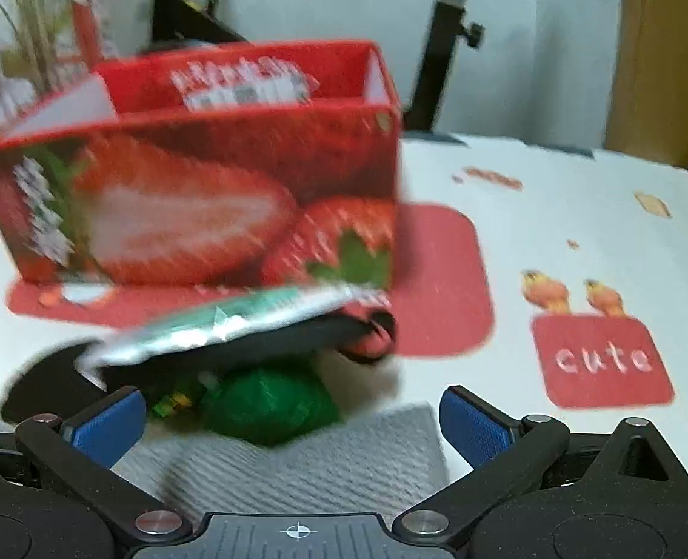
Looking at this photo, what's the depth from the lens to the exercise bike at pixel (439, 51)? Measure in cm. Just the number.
79.5
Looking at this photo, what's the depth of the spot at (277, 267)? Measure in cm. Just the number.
29.7
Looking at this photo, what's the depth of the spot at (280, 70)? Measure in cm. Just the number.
41.9
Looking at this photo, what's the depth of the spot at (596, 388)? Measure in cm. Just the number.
23.2
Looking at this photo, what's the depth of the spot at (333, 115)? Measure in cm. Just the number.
23.0
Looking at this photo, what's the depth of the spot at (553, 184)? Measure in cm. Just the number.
43.4
